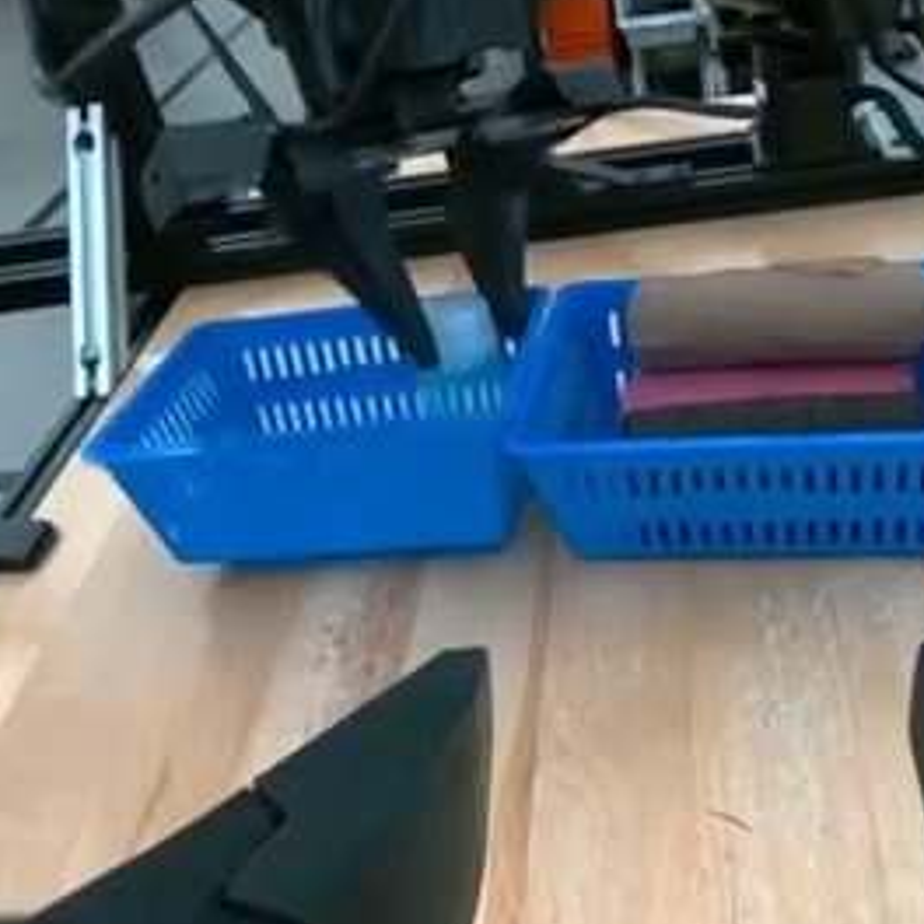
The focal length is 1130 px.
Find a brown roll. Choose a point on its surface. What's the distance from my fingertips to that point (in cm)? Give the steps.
Where the fingertips would meet: at (701, 683), depth ≈ 10.9 cm
Brown roll: at (820, 313), depth ≈ 39.0 cm
Ahead = object depth - fingertip depth = 39.0 - 10.9 = 28.1 cm
Right of the fingertips ≈ 6.9 cm
Down from the fingertips ≈ -8.0 cm
Straight-line distance = sqrt(ahead^2 + right^2 + down^2) = sqrt(28.1^2 + 6.9^2 + (-8.0)^2) = 30.0 cm
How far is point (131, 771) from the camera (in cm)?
35.2
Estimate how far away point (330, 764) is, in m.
0.08
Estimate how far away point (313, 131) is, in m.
0.38
